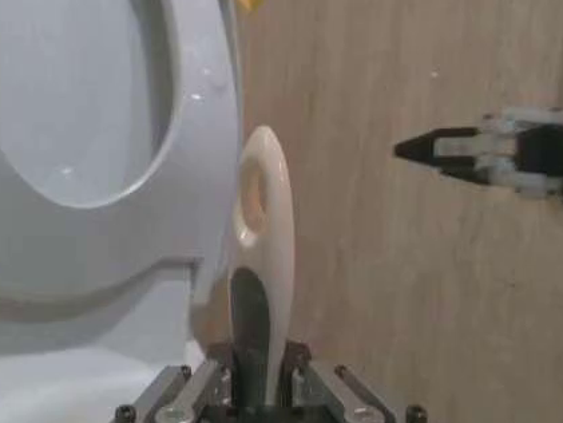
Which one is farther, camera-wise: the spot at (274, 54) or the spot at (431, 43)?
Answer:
The spot at (274, 54).
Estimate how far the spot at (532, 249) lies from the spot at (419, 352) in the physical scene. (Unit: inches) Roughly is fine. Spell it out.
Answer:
Seven inches.
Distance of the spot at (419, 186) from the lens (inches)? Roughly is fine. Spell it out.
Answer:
Twenty-seven inches.
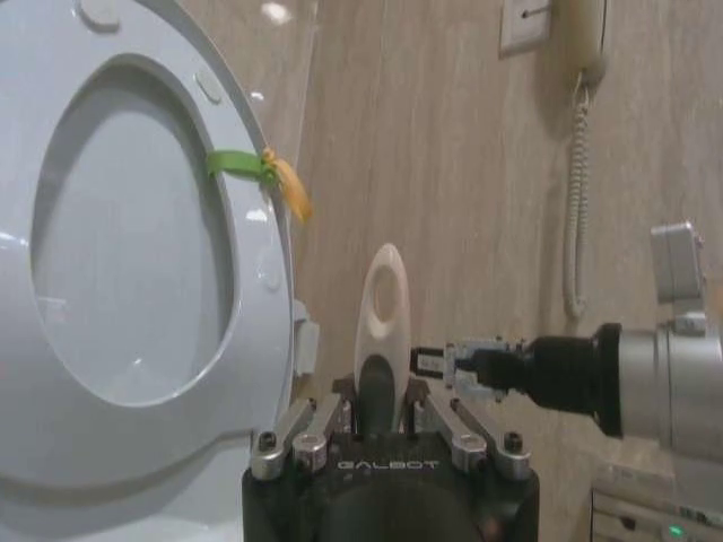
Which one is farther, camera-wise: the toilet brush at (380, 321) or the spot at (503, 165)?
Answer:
The spot at (503, 165).
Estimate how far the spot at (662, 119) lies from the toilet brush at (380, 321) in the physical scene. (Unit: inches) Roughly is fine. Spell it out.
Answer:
Twenty-five inches.
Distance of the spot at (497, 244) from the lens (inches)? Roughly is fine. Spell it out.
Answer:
Twenty-seven inches.
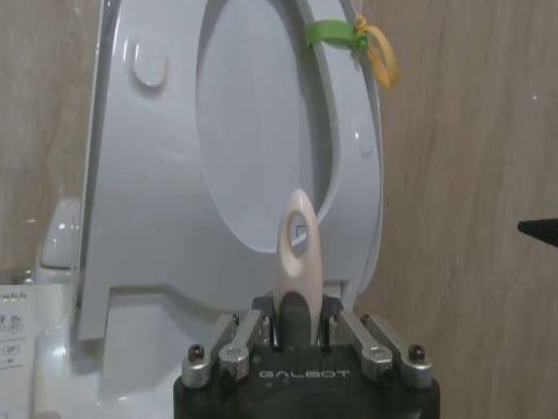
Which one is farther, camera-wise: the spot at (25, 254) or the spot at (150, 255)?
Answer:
The spot at (25, 254).
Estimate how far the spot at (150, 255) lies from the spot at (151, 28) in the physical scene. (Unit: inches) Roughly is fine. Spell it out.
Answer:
Six inches.
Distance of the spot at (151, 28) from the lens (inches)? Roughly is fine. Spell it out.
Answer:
Twelve inches.
